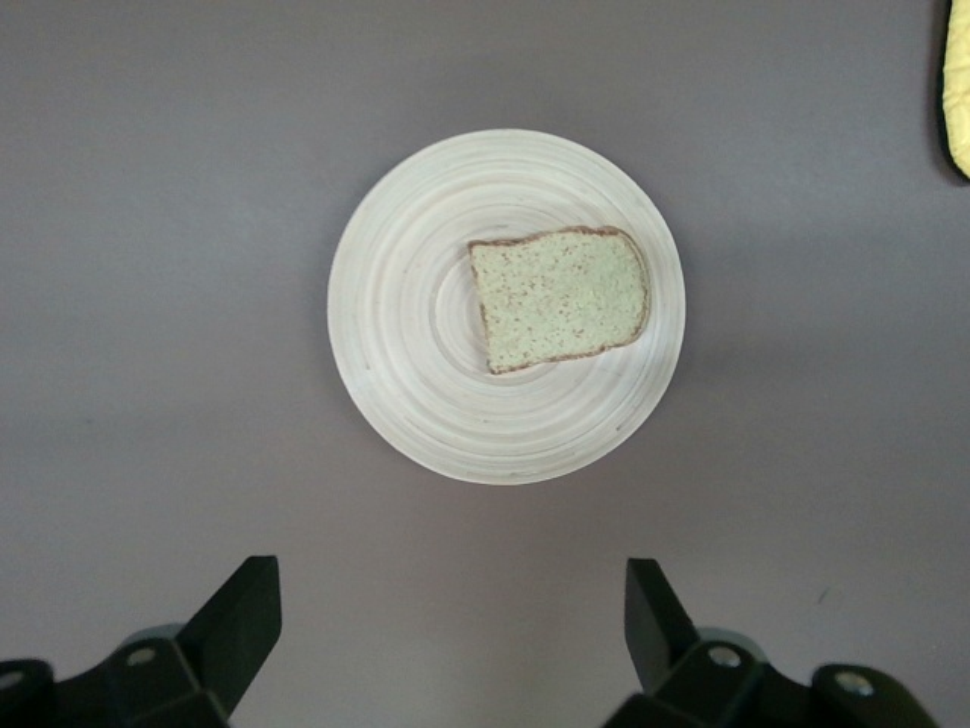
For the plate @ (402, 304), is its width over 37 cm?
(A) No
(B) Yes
(A) No
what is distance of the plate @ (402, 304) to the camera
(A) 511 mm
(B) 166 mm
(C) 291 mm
(A) 511 mm
